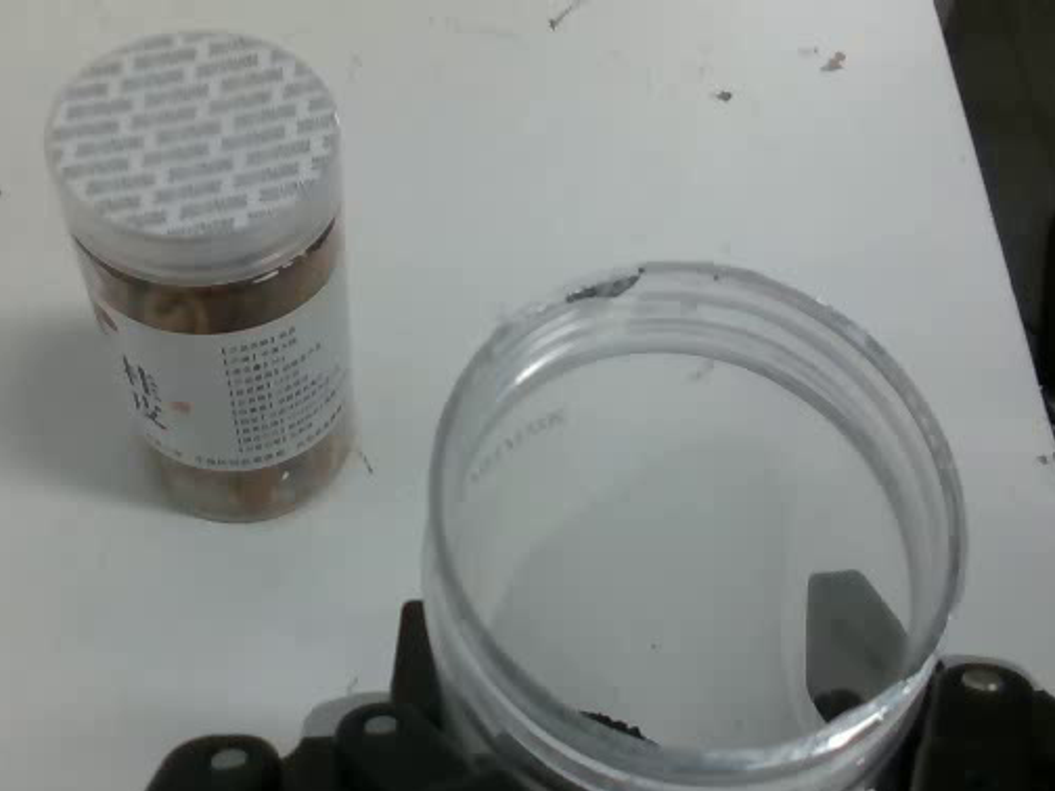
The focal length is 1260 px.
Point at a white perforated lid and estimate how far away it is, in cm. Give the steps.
Location: (193, 141)
Endpoints: (49, 164), (338, 152)
Apparent span = √((338 - 49)² + (164 - 152)²) = 289 px
Real span ≈ 6.1 cm
Distance from the camera = focal length × real span / apparent span = 1260 × 6.1 / 289 = 26.6 cm
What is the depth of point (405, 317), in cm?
40.3
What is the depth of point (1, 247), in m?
0.413
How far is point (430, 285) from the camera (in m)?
0.410
